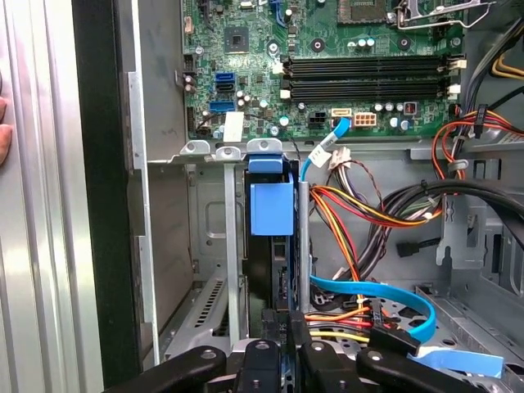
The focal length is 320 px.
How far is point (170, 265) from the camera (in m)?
0.250
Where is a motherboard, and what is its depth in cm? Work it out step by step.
Pixel: (300, 65)
Edges: (184, 70), (458, 70)
Size in pixels = 458 − 184 = 274 px
Real size ≈ 23.5 cm
Depth = focal length × real size / size in pixels = 320 × 23.5 / 274 = 27.4 cm
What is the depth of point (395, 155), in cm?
30.1
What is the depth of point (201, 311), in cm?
24.2
